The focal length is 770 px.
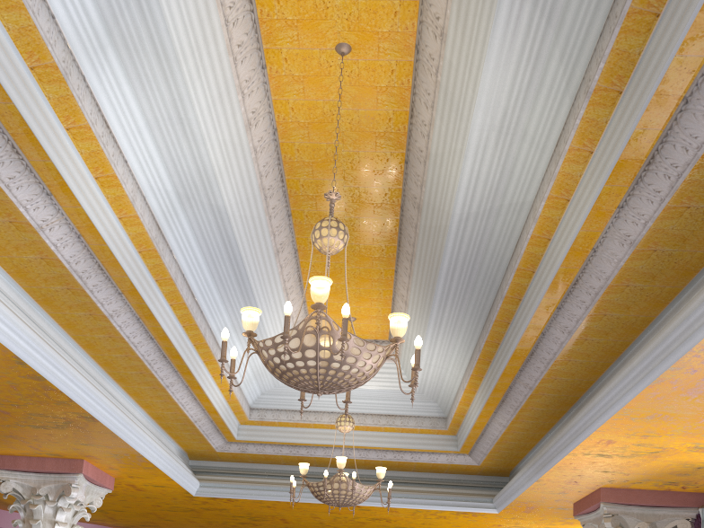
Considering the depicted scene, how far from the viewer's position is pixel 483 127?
4.75 meters

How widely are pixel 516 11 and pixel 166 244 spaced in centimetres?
285

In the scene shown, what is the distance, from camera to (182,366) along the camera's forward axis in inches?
276

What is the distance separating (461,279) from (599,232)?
1.94 m

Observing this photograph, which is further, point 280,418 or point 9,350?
point 280,418

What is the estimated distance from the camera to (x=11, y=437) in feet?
23.5

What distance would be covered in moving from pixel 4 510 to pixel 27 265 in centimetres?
912

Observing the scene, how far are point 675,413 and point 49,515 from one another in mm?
6332

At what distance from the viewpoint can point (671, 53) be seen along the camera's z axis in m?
3.37

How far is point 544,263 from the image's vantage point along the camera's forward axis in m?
5.25

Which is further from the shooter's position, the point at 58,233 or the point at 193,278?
the point at 193,278

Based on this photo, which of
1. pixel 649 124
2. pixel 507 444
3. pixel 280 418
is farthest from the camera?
pixel 280 418

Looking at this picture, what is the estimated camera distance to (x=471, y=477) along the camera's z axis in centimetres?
1014

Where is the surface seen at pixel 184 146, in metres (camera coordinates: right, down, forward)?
(-1.02, -0.68, 5.03)

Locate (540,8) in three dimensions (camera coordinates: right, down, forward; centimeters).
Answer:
(84, -109, 398)

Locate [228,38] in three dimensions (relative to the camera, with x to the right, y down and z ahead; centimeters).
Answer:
(-68, -117, 467)

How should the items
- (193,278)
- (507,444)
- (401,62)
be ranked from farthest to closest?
1. (507,444)
2. (193,278)
3. (401,62)

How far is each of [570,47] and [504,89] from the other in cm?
49

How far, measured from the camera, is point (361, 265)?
24.3 ft

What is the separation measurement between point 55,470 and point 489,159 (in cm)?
563

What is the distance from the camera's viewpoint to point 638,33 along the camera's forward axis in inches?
141

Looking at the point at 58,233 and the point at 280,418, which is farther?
the point at 280,418

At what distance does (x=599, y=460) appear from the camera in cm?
666
